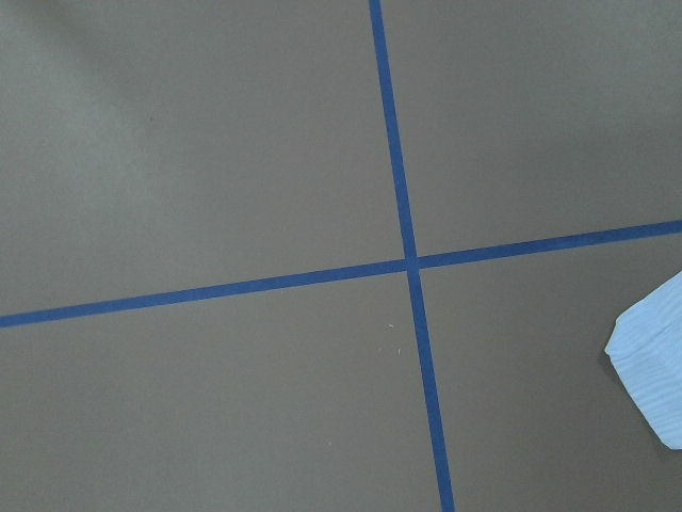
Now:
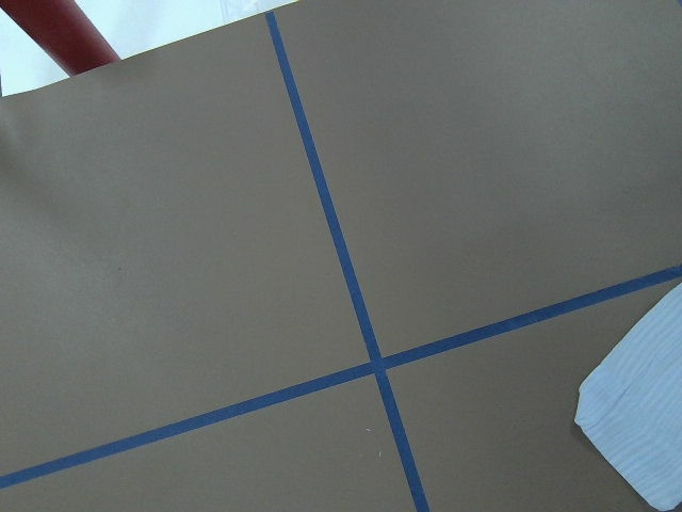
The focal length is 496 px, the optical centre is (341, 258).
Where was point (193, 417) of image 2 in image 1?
[214, 285]
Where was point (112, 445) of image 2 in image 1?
[129, 299]
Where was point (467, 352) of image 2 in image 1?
[507, 265]
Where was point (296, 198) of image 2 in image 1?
[352, 72]
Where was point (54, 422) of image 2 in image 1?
[72, 268]
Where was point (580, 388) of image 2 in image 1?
[617, 319]
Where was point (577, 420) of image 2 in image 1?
[607, 350]
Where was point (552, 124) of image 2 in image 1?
[651, 32]
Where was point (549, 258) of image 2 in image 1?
[615, 181]
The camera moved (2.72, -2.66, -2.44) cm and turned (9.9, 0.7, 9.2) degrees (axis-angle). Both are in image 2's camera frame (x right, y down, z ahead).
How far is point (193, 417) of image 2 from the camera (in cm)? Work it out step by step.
In image 1: (214, 285)
Lens distortion: small
Corrected for the turn = (214, 285) rotated by (-9.9, -0.7, -9.2) degrees = (217, 394)
Disparity in x = 217 - 193 = 24 px
Pixels from centre = 217 - 341 = -124 px
Depth = (focal length * move right - pixels from centre * move ahead) / disparity = (496 * 2.72 - (-124) * (-2.44)) / 24 = (1349.12 - 302.56) / 24 = 1046.56 / 24 = 43.6 cm
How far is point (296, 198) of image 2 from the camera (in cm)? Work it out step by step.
In image 1: (352, 72)
Lens distortion: small
Corrected for the turn = (352, 72) rotated by (-9.9, -0.7, -9.2) degrees = (324, 165)
Disparity in y = 165 - 198 = -33 px
Pixels from centre = 165 - 258 = -93 px
Depth = (focal length * move down - pixels from centre * move ahead) / disparity = (496 * (-2.66) - (-93) * (-2.44)) / (-33) = (-1319.36 - 226.92) / (-33) = -1546.28 / (-33) = 46.9 cm
